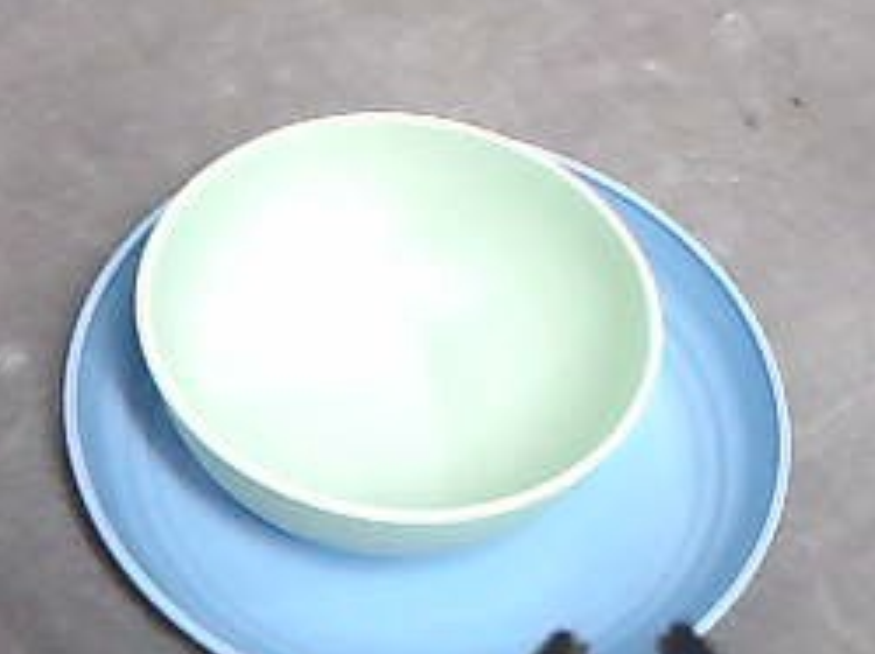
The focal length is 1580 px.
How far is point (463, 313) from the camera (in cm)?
48.4
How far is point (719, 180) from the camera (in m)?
0.554
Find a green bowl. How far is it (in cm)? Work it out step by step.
Location: (400, 327)
Edge pixels: (180, 433), (612, 217)
Span in pixels = √((612 - 180)² + (433 - 217)²) = 483 px
True span ≈ 14.2 cm
Distance = focal length × true span / span in pixels = 1580 × 14.2 / 483 = 46.5 cm
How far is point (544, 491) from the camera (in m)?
0.416
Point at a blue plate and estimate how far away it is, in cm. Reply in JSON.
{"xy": [656, 540], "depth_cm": 45.2}
